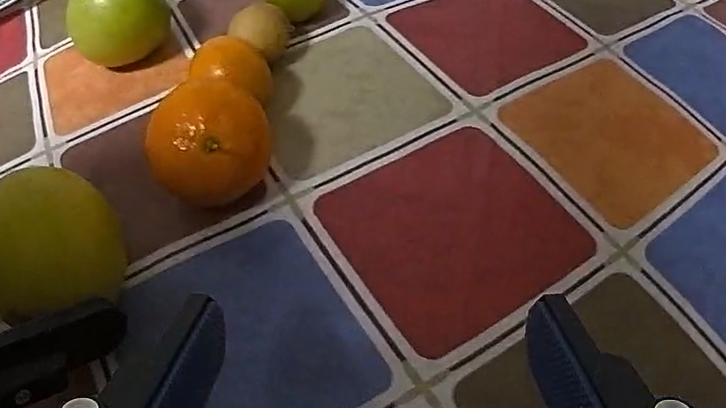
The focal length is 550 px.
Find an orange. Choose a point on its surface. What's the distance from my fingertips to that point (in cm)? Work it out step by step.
Where the fingertips would meet: at (380, 304), depth ≈ 12.9 cm
Orange: at (207, 137), depth ≈ 15.3 cm
Forward = object depth − fingertip depth = 15.3 − 12.9 = 2.4 cm
Right of the fingertips ≈ -5.0 cm
Down from the fingertips ≈ -4.1 cm
Total distance = √(forward² + right² + down²) = √(2.4² + (-5.0)² + (-4.1)²) = 6.9 cm
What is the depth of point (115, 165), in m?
0.190
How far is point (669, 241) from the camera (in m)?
0.160
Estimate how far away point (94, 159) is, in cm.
19.3
